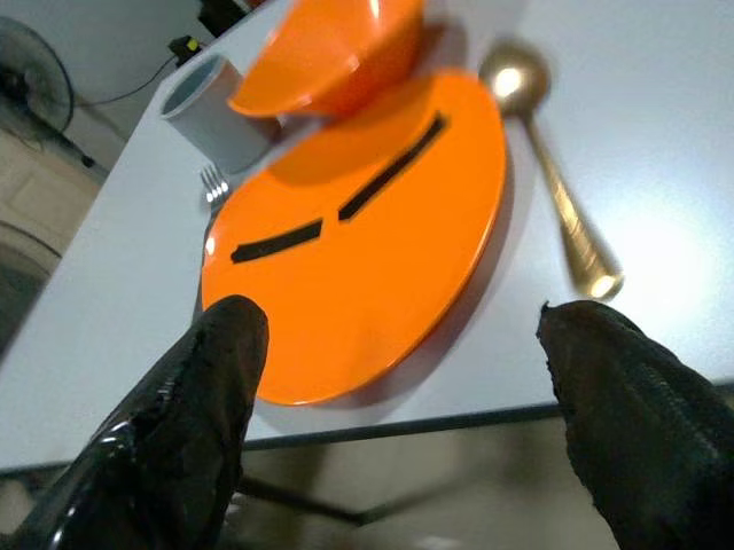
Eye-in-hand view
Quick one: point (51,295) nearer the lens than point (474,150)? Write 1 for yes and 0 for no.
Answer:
0
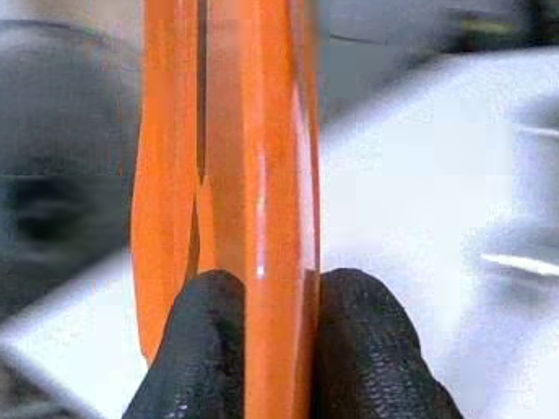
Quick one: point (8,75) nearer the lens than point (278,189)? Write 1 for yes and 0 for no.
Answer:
0
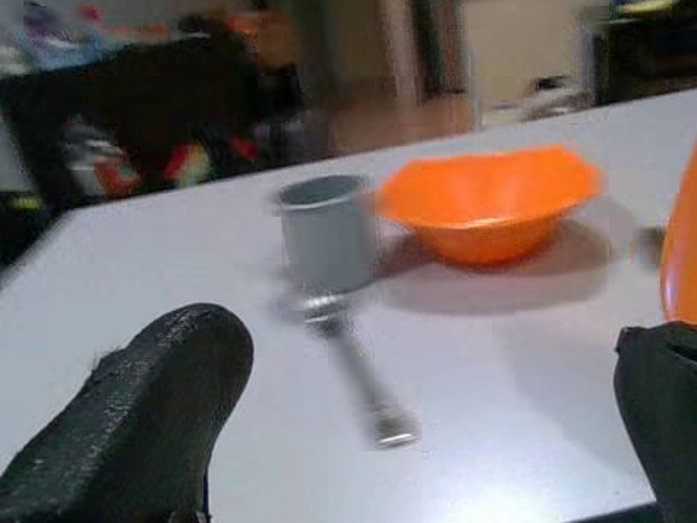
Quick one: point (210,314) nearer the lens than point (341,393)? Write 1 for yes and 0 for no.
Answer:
1
